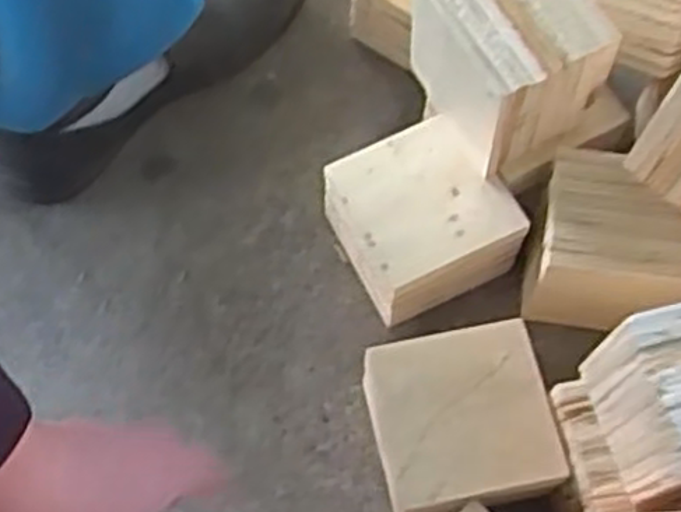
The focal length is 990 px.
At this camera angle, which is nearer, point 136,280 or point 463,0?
point 463,0

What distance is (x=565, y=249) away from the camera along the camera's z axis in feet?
1.961

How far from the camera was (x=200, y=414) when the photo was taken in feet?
2.121

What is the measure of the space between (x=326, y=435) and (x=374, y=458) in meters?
0.034

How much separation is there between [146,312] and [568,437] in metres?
0.288

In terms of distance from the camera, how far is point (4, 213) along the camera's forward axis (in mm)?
692

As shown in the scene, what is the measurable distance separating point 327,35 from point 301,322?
0.245 metres

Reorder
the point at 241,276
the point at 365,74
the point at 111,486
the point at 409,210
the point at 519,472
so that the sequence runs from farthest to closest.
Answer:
the point at 365,74 > the point at 241,276 > the point at 409,210 > the point at 519,472 > the point at 111,486

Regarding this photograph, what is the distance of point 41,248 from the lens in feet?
2.219

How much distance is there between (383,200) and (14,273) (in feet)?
0.841

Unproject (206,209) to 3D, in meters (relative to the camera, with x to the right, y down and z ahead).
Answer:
(-0.096, -0.033, 0.699)

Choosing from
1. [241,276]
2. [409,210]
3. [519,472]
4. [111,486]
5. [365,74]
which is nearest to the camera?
[111,486]

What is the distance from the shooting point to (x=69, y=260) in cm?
67.4

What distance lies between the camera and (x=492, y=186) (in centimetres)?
62.5

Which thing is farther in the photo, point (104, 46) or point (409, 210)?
point (409, 210)

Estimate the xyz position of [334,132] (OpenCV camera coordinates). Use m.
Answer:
(-0.004, -0.092, 0.728)

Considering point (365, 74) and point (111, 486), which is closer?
point (111, 486)

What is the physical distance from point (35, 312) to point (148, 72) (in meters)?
0.178

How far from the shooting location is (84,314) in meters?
0.661

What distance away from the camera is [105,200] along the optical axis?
2.295 feet

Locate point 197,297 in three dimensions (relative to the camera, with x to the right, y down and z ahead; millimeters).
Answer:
(-98, 28, 676)

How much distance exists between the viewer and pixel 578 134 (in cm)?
65.5
